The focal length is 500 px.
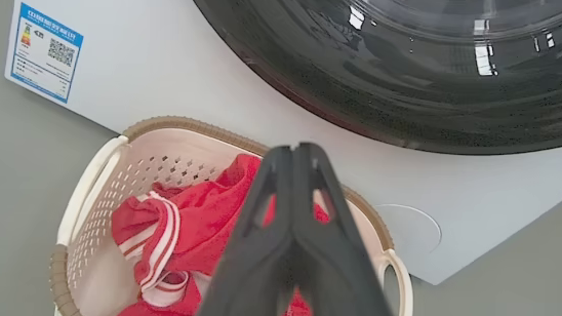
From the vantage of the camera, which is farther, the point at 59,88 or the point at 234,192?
the point at 59,88

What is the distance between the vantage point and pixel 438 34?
1.341ft

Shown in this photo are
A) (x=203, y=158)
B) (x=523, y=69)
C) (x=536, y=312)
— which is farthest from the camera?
(x=536, y=312)

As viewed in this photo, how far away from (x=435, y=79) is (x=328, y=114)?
9.7 centimetres

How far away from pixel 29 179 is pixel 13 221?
0.151 ft

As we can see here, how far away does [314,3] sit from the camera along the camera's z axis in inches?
15.15

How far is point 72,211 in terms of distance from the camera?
0.369 meters

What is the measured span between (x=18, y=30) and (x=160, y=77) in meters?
0.141

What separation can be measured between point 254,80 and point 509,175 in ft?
0.876

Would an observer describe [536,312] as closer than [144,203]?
No

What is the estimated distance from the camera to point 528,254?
2.609ft

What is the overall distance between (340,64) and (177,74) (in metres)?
0.167

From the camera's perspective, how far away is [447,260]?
2.005 feet

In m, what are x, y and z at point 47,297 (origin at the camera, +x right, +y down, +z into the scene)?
(-0.196, 0.115, 0.456)

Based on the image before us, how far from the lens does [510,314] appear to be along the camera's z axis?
0.700 metres

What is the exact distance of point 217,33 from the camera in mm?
409

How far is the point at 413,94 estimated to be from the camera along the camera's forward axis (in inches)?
16.14

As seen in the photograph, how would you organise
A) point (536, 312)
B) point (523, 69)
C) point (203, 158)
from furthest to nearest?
point (536, 312) > point (203, 158) > point (523, 69)

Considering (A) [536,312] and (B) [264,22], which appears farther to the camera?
(A) [536,312]

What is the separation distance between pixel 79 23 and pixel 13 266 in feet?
0.711

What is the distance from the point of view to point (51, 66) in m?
0.506

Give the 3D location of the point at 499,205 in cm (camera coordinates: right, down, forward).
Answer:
(22.7, 5.0, 52.9)

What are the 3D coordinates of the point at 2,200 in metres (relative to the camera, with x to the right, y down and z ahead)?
(-0.253, 0.037, 0.481)
